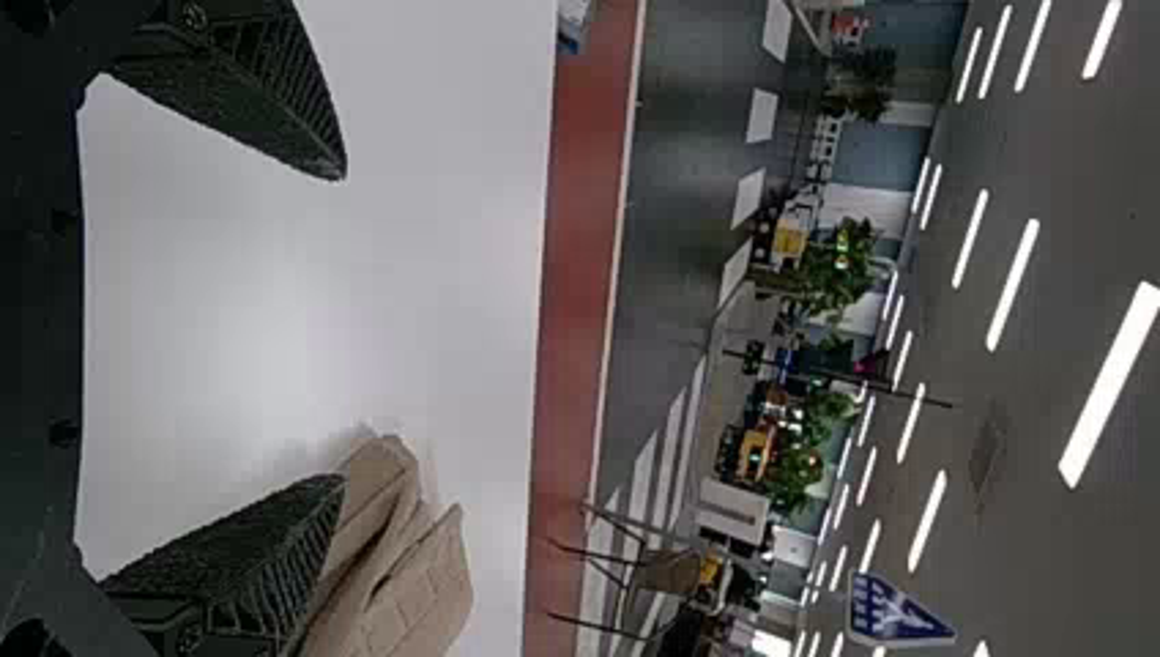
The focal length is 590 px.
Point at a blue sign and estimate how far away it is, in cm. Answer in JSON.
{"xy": [893, 622], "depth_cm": 296.8}
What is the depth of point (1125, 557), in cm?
296.8
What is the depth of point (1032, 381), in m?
4.645
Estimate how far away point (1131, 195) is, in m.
3.772
